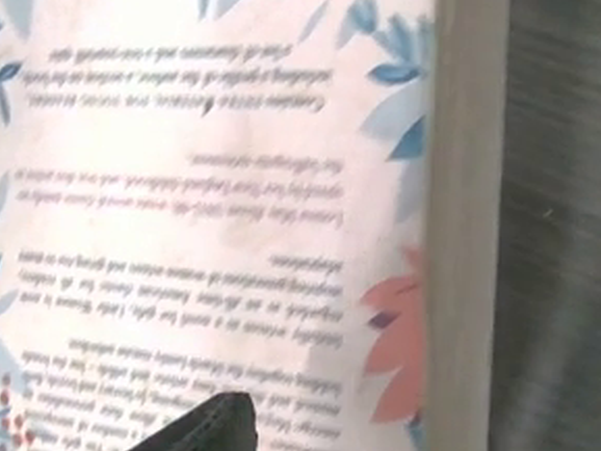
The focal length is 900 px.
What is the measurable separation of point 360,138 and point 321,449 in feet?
0.20

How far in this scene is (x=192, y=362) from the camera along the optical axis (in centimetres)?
18.9

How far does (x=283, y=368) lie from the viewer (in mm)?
177

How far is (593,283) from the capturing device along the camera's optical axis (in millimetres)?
172

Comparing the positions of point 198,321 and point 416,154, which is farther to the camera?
point 198,321

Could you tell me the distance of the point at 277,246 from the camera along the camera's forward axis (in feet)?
0.58

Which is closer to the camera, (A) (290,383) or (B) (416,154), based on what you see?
(B) (416,154)

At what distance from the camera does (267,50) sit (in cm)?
17.4

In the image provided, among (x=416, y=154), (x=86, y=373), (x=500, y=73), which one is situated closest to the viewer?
(x=416, y=154)

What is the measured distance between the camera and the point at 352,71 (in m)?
0.16

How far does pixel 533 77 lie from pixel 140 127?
8.0 cm

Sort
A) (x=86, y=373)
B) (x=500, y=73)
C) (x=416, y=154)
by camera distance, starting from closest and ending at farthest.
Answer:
1. (x=416, y=154)
2. (x=500, y=73)
3. (x=86, y=373)

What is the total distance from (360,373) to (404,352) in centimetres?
1.1

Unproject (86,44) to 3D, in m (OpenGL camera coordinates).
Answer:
(-0.043, 0.037, -0.200)

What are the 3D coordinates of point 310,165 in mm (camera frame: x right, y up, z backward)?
(3, 11, -169)

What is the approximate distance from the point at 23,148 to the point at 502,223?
107 millimetres

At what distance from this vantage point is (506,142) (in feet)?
0.59

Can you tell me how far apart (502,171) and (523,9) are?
0.104ft

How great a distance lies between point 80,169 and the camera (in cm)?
20.3

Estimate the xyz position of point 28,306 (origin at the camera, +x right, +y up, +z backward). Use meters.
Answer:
(-0.060, -0.019, -0.215)

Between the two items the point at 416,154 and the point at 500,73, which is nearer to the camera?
the point at 416,154

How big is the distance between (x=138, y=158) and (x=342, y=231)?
0.05 metres

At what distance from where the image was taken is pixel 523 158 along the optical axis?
0.18 meters
